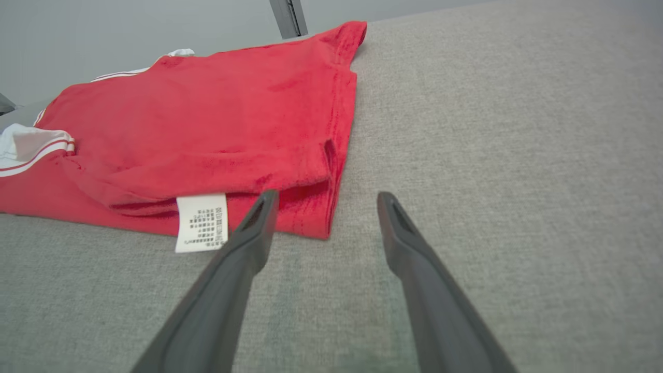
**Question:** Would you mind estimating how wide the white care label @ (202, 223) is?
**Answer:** roughly 2.7 centimetres

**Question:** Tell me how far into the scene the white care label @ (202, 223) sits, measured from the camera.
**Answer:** roughly 13.7 centimetres

